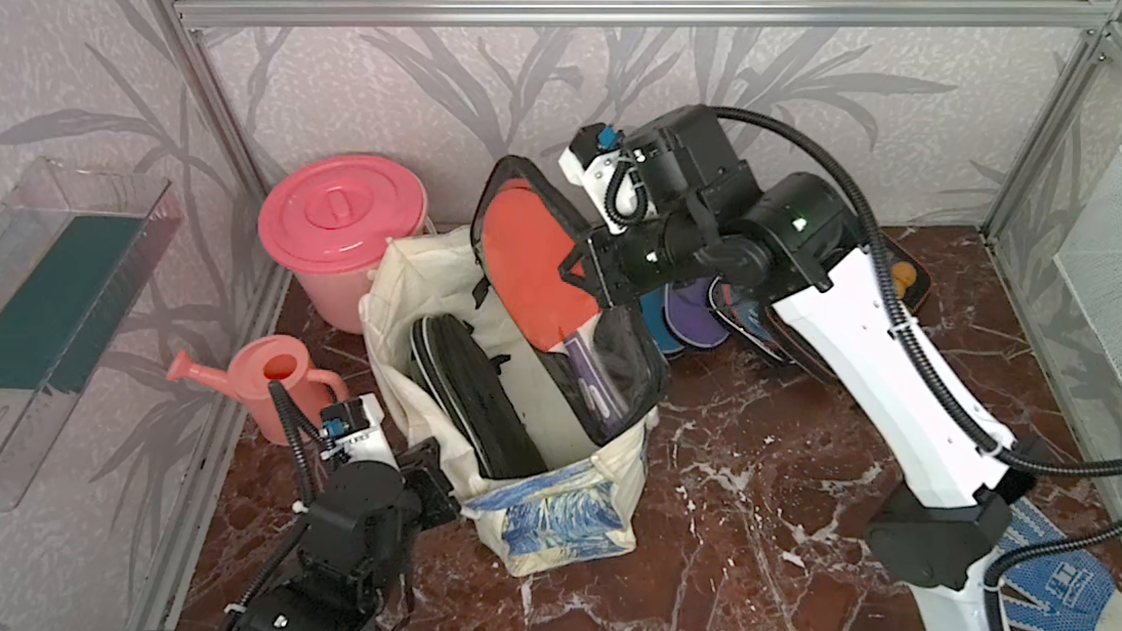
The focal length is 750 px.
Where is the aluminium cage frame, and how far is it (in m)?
(264, 247), 0.966 m
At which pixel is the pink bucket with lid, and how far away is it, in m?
(315, 216), 0.989 m
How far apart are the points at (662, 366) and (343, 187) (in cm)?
57.7
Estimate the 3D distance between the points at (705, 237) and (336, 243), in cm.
61.0
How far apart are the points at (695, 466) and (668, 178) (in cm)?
52.7
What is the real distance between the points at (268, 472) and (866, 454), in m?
0.769
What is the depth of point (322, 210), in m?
0.994
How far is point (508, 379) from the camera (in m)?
1.037
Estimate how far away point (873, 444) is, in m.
0.987
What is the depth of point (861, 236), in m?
0.504
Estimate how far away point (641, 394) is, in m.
0.666
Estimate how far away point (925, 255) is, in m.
1.199
